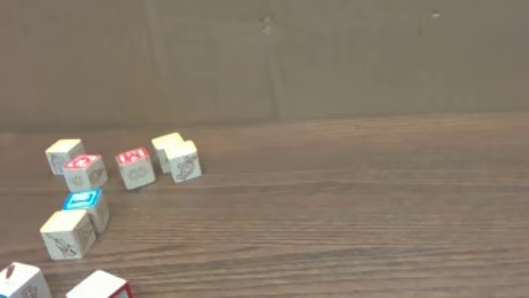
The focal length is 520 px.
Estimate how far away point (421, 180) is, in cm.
48.9
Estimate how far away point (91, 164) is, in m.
0.540
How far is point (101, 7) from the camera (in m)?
0.637
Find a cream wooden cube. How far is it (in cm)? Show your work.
Position in the image: (67, 234)
Opposite edges: (61, 212), (76, 258)
Size in pixels = sqrt((76 - 61)^2 + (258 - 212)^2) = 48 px
Actual size ≈ 4.1 cm
Distance = focal length * actual size / size in pixels = 520 * 4.1 / 48 = 44.4 cm
